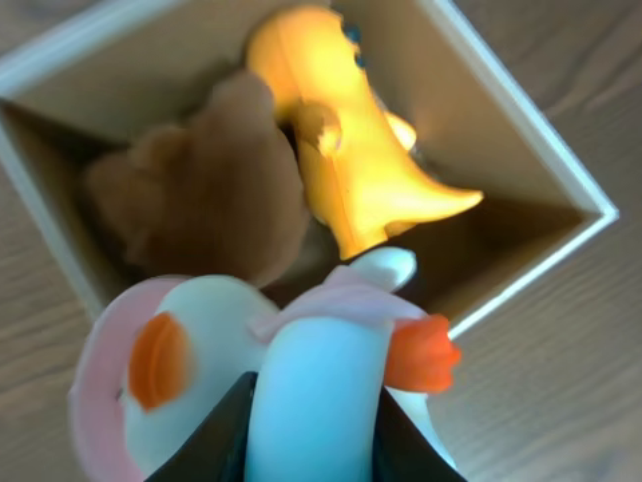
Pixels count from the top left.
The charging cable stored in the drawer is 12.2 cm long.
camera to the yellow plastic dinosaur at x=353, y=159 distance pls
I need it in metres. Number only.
0.207
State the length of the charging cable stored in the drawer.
12.2 cm
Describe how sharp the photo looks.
Rather soft and blurry.
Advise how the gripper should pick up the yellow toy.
Grasp it gently around its body.
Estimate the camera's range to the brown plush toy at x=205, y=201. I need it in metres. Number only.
0.189
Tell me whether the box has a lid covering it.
No, it's open.
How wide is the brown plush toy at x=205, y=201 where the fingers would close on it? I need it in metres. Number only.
0.085
